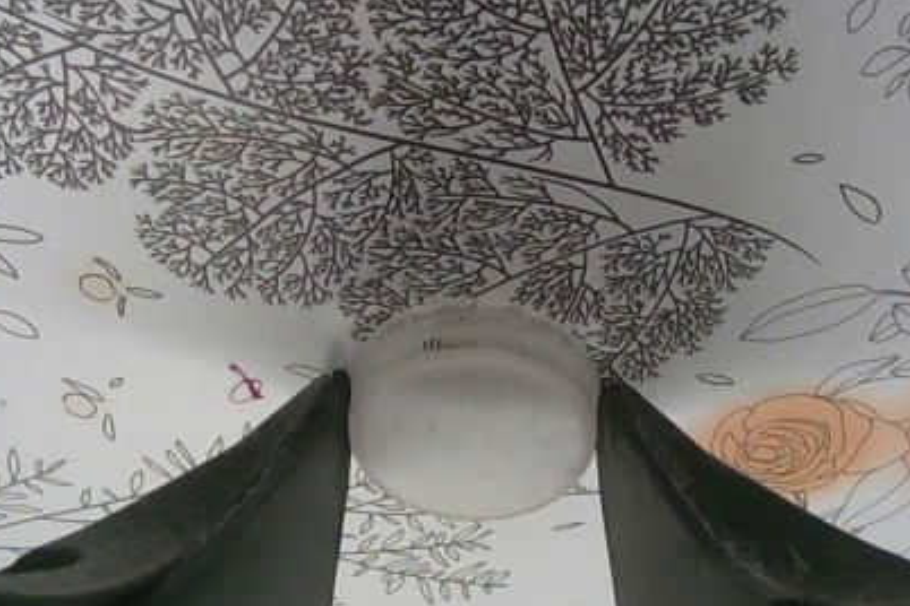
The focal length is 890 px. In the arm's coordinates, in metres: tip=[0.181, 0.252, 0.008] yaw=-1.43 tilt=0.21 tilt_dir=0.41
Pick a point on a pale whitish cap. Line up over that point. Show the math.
Pale whitish cap: pixel (474, 401)
Going straight down, the gripper lands at: (471, 397)
Offset right in the image: about 0.001 m
Offset up in the image: about 0.009 m
Image right, in the arm's axes = (cos(yaw), sin(yaw)) = (cos(-1.43), sin(-1.43)) = (0.140, -0.990)
Image up, in the arm's axes = (-sin(yaw), cos(yaw)) = (0.990, 0.140)
Move = offset right * image right + offset up * image up = 0.001 * (0.140, -0.990) + 0.009 * (0.990, 0.140) = (0.009, 0.000) m
New position = tip + move = (0.181, 0.252) + (0.009, 0.000) = (0.190, 0.252) m
Length of the move = sqrt(0.009^2 + 0.000^2) = 0.009 m
Already lined up (within 0.02 m)? 0.009 < 0.02, so yes
